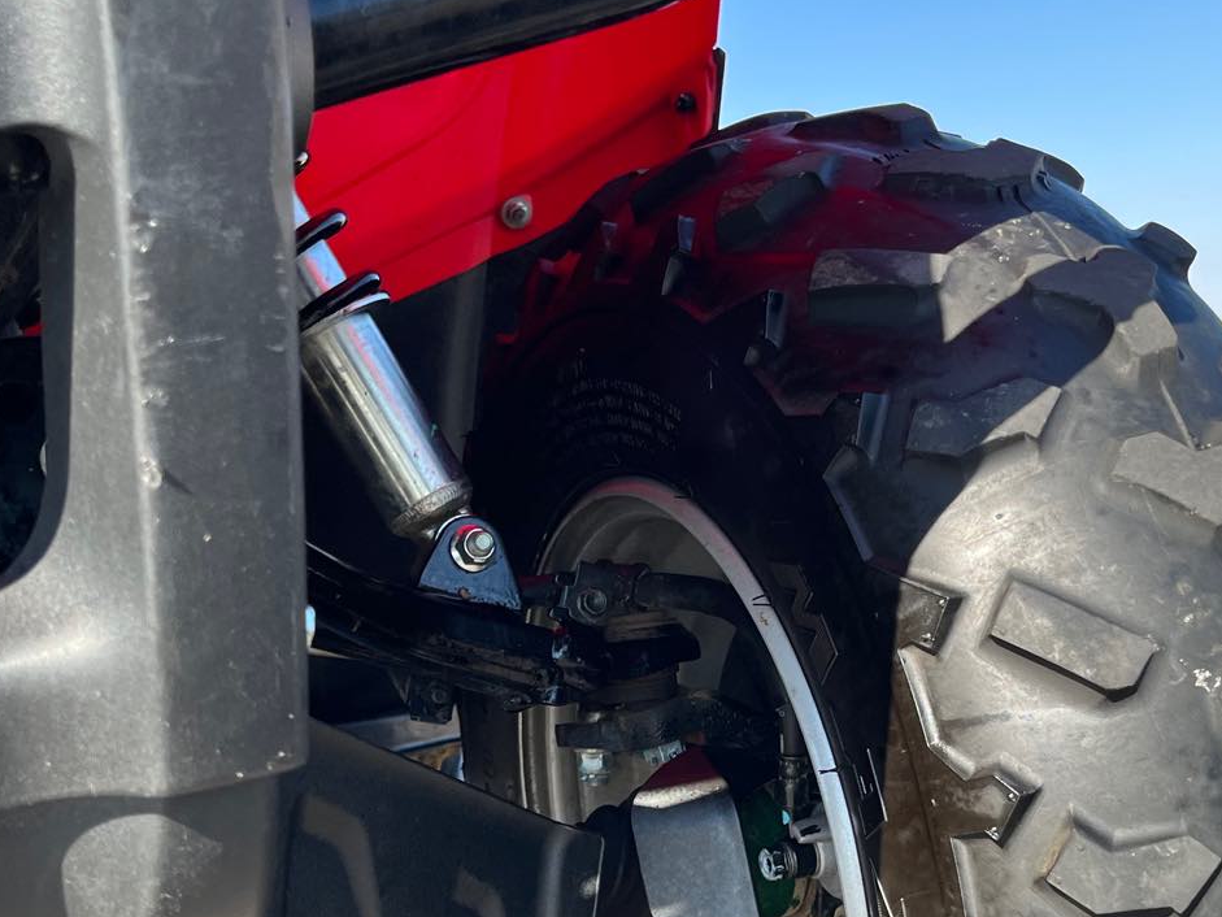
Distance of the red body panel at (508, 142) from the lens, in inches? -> 46.7 inches.
